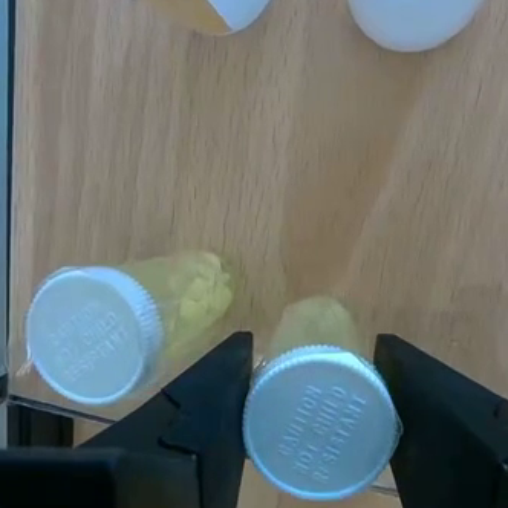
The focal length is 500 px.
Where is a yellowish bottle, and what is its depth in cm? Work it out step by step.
Position in the image: (118, 317)
Edge pixels: (123, 265), (139, 388)
Size in pixels = √((139 − 123)² + (388 − 265)²) = 124 px
Physical size ≈ 2.4 cm
Distance from the camera = focal length × physical size ÷ size in pixels = 500 × 2.4 ÷ 124 = 9.7 cm
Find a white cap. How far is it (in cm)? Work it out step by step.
Position in the image: (94, 334)
Edge pixels: (94, 267), (94, 404)
Size in pixels = 404 − 267 = 137 px
Physical size ≈ 2.7 cm
Distance from the camera = focal length × physical size ÷ size in pixels = 500 × 2.7 ÷ 137 = 9.9 cm
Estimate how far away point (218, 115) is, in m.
0.142
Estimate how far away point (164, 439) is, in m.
0.061
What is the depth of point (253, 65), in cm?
13.7
